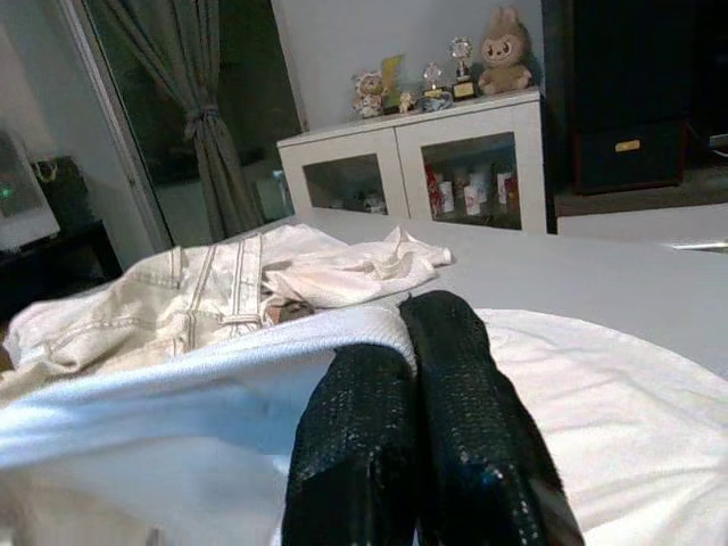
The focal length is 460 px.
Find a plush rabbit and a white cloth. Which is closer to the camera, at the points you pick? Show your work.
Plush rabbit: at (504, 48), depth ~ 139.7 cm
White cloth: at (185, 300), depth ~ 61.8 cm
Depths: 61.8 < 139.7
Answer: white cloth
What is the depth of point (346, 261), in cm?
72.6
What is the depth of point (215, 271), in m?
0.66
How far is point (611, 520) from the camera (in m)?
0.29
